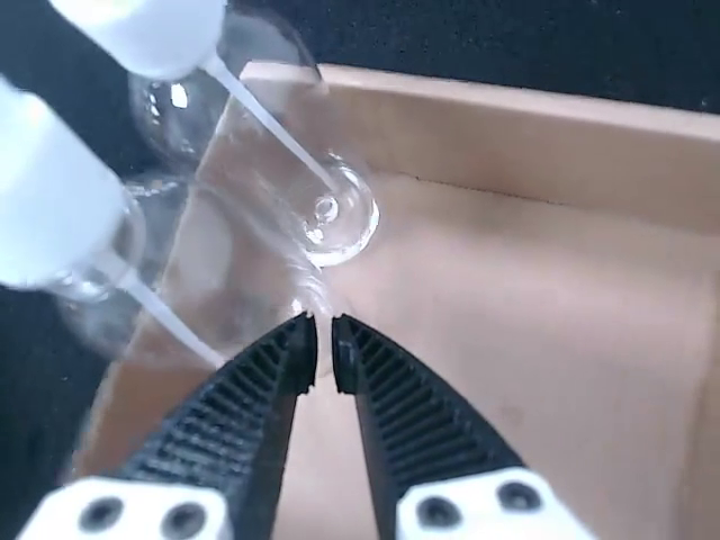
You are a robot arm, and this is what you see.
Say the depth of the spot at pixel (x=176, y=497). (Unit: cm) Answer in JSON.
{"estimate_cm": 7.7}
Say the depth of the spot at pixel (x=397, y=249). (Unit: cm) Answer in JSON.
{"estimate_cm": 18.1}
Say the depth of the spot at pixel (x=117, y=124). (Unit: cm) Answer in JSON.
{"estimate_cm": 23.1}
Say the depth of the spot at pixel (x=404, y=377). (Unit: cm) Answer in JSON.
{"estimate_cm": 10.7}
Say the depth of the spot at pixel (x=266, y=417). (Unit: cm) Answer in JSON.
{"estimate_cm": 9.7}
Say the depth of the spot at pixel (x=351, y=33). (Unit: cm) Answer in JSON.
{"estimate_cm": 21.0}
